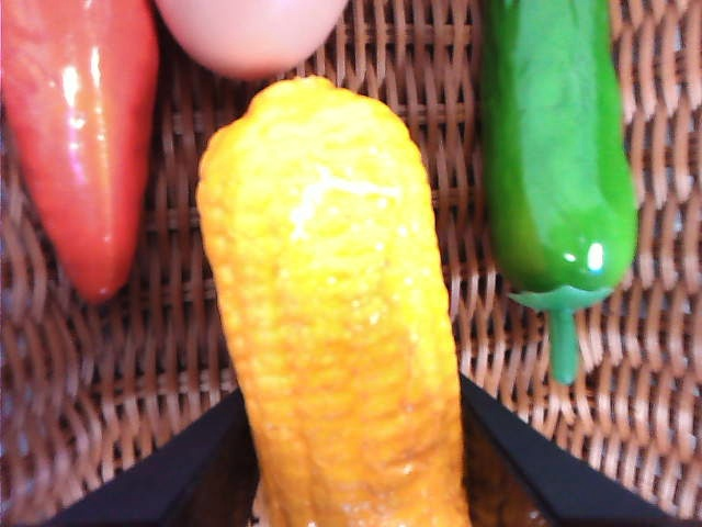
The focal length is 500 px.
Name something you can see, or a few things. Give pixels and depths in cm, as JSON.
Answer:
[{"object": "green pepper", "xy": [559, 165], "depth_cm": 11.3}, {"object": "red-orange carrot", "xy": [76, 142], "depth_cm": 10.5}, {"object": "corn", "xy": [340, 306], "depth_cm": 7.9}]

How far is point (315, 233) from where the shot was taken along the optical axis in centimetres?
7.8

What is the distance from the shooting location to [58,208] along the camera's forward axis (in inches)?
4.35

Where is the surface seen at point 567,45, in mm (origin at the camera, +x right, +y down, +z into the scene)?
(49, -51, 118)

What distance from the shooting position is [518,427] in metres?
0.090

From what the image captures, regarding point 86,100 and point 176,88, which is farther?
point 176,88

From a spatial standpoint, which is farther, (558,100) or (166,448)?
(558,100)

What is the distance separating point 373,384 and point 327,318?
0.013 meters

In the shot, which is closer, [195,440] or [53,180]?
[195,440]

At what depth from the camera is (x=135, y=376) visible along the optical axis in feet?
0.443

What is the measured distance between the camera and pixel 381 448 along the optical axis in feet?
0.267

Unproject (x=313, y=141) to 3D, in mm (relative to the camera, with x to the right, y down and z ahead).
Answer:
(-7, -20, 80)

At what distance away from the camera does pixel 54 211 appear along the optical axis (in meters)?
0.111

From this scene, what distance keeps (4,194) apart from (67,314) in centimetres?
3.3

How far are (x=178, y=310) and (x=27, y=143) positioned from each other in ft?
0.173

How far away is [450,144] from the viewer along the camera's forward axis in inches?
5.61

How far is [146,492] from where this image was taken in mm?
73

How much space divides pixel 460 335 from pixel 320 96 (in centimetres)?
8.7
